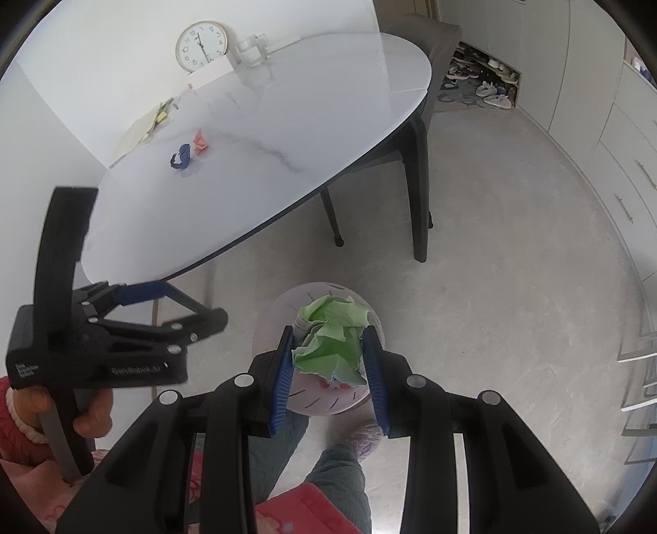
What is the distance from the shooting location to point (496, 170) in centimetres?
106.9

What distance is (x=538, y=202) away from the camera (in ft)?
3.06

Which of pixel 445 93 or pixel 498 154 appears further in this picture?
pixel 445 93

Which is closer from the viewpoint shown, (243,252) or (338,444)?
(338,444)

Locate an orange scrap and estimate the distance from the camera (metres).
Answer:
(200, 142), 0.410 metres

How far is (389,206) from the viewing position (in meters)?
1.14

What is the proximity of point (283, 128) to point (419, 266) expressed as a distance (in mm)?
784

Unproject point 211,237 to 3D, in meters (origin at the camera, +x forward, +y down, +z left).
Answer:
(0.309, -0.046, 0.153)

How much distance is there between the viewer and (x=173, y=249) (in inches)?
12.71

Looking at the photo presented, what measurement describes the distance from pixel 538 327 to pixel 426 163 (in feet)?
2.60

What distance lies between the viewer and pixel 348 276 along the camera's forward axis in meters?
1.04

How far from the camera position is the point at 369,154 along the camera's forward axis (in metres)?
0.31

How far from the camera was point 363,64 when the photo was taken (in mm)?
444

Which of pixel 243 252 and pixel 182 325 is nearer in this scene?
pixel 182 325

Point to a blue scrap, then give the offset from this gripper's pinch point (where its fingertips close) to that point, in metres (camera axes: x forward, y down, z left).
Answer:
(181, 156), offset (0.262, -0.258, 0.281)

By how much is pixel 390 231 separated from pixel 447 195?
0.35 meters

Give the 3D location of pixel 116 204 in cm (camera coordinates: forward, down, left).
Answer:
(47.4, -17.6, 55.5)

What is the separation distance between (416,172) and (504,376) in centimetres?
78.2

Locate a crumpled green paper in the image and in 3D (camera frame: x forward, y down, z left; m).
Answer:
(332, 341), at (0.119, 0.033, -0.002)

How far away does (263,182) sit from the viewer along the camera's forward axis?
32.7 centimetres

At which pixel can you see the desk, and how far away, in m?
(254, 164), 0.351 m
